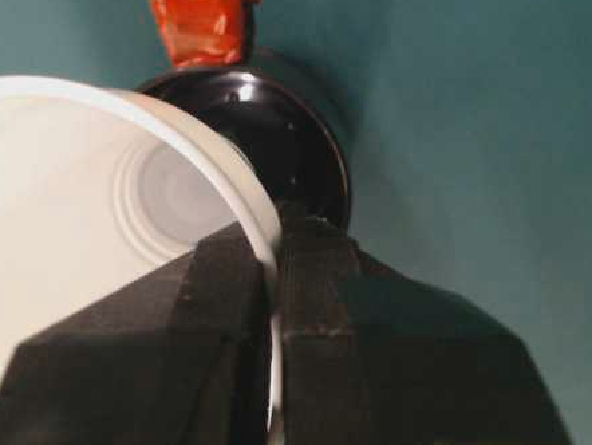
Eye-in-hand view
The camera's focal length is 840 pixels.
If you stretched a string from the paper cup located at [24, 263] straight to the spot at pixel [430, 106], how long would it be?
0.159 metres
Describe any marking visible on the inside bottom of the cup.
There are concentric rings around the bottom of the cup.
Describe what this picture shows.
A dark gripper holds the rim of a white cup above a round, shiny black object, with something glossy and orange-red beside it on a teal surface.
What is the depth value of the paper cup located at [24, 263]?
0.157 metres
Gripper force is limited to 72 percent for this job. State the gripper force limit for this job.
72 percent
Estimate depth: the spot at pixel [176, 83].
0.210 metres
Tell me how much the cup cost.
The photo can't tell me what the cup cost.
